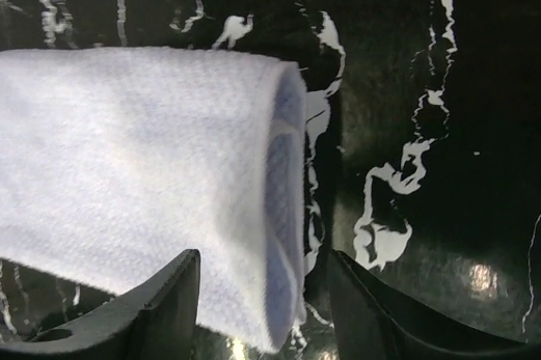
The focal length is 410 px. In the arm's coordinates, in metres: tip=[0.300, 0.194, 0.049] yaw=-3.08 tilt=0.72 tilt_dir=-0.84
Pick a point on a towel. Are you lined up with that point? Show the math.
Towel: at (91, 164)
Going straight down, the gripper lands at: (279, 247)
Gap right in the picture ≈ -0.110 m
Gap up in the picture ≈ 0.023 m
Picture right, in the arm's axes = (cos(yaw), sin(yaw)) = (cos(-3.08), sin(-3.08)) = (-0.998, -0.062)
Picture up, in the arm's axes = (-sin(yaw), cos(yaw)) = (0.062, -0.998)
Move = gap right × picture right + gap up × picture up = -0.110 × (-0.998, -0.062) + 0.023 × (0.062, -0.998) = (0.111, -0.016) m
New position = tip + move = (0.300, 0.194) + (0.111, -0.016) = (0.411, 0.178) m
Length of the move = √(0.111² + (-0.016)²) = 0.112 m
Lined up (within 0.02 m)? 0.112 ≥ 0.02, so no
